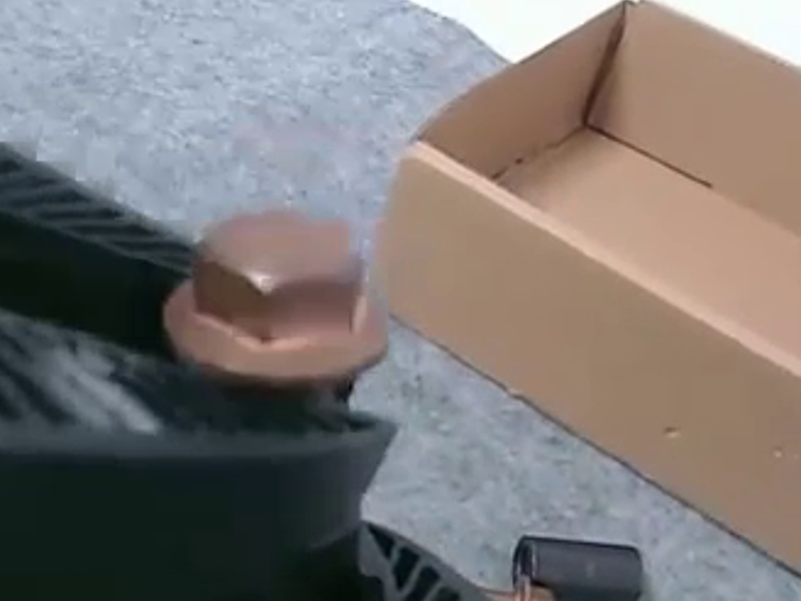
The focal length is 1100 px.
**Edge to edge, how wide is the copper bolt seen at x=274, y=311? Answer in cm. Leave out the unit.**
2.0

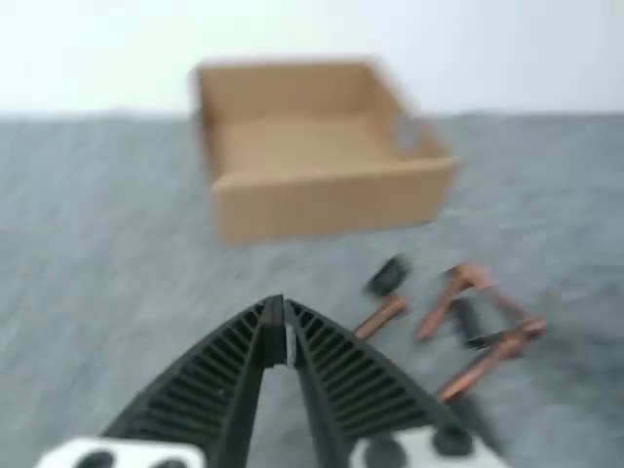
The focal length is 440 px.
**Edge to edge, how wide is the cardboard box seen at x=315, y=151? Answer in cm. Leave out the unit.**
20.7

